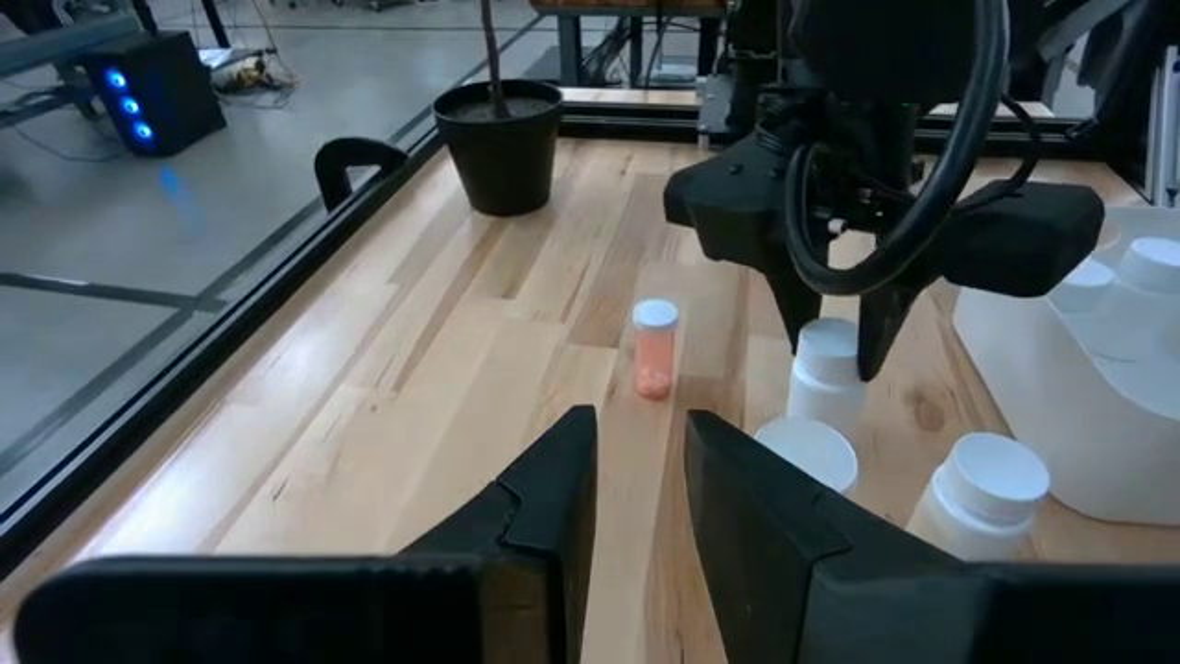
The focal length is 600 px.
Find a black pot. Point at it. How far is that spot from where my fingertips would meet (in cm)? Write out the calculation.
Where the fingertips would meet: at (650, 441), depth ≈ 11.0 cm
Black pot: at (502, 148), depth ≈ 52.1 cm
Ahead = object depth − fingertip depth = 52.1 − 11.0 = 41.1 cm
Right of the fingertips ≈ -9.1 cm
Down from the fingertips ≈ -18.4 cm
Straight-line distance = √(ahead² + right² + down²) = √(41.1² + (-9.1)² + (-18.4)²) = 45.9 cm
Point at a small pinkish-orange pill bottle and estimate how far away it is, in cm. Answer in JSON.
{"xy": [653, 316], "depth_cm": 34.6}
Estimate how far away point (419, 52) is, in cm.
425.5
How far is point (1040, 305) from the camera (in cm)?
31.5
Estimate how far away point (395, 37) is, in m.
4.618
